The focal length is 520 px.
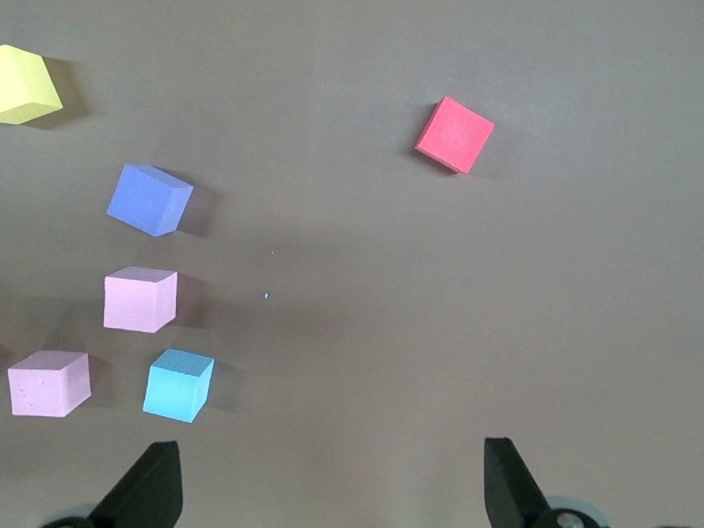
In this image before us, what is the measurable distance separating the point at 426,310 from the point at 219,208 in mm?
280

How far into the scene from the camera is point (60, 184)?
629 millimetres

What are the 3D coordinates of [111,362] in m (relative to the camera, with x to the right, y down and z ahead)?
(-0.310, 0.126, 0.671)

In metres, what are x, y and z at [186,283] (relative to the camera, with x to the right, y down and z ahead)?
(-0.206, 0.024, 0.646)

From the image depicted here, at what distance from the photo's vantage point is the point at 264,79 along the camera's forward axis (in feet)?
1.945

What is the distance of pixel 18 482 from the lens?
71.1 cm

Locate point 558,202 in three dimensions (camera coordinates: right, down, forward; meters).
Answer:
(0.244, -0.073, 0.601)

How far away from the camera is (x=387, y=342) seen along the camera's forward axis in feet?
2.118

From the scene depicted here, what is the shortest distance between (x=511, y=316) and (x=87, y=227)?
0.532 m

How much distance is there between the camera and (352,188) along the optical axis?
2.007 ft

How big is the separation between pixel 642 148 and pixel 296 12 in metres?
0.425

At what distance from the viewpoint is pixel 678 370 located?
63.3 cm

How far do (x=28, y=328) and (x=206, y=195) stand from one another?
0.959 ft

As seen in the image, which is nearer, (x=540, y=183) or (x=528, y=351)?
(x=540, y=183)

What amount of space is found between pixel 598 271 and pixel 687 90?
0.228 meters

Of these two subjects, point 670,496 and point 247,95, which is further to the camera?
point 670,496

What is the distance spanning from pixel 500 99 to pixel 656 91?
6.98 inches

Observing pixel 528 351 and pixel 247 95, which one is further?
pixel 528 351

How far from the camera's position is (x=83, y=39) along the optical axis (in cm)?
59.5

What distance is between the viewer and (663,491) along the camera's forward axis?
66.5 centimetres

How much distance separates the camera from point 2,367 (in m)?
0.678
